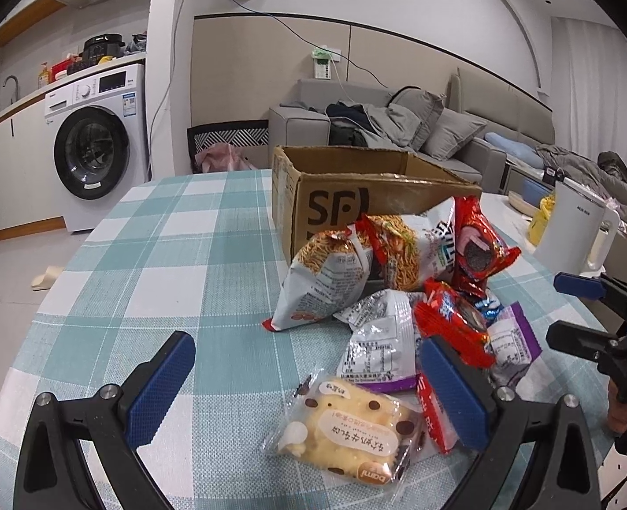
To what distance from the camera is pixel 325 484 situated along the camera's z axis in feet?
0.39

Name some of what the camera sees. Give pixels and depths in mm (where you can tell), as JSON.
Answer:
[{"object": "teal checked tablecloth", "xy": [174, 253], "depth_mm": 327}, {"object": "white kettle", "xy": [580, 231]}, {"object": "yellow cake packet", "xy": [346, 434], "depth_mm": 123}, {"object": "open cardboard box", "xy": [337, 196], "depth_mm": 232}]

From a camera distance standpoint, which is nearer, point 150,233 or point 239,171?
point 150,233

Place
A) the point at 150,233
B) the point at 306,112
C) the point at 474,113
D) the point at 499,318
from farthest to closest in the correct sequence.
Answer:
the point at 474,113 > the point at 306,112 > the point at 150,233 > the point at 499,318

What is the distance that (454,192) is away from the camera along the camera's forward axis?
0.829 feet

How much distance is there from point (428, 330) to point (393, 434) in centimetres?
7.9

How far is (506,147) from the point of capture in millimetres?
1698

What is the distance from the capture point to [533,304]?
0.27 meters

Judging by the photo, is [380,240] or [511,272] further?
[511,272]

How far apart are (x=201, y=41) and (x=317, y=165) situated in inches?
70.93

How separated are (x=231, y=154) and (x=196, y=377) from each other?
1.90 m

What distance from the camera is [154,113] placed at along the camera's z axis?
1089 millimetres

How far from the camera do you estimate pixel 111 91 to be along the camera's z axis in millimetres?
931

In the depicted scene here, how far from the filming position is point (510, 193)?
0.97 meters

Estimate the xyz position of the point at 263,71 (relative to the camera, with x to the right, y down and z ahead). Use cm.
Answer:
(-33.6, -125.3, 153.4)

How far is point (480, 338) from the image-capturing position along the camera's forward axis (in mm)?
159

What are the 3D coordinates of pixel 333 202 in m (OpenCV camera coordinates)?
(0.017, -0.046, 0.234)

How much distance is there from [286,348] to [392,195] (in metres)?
0.16
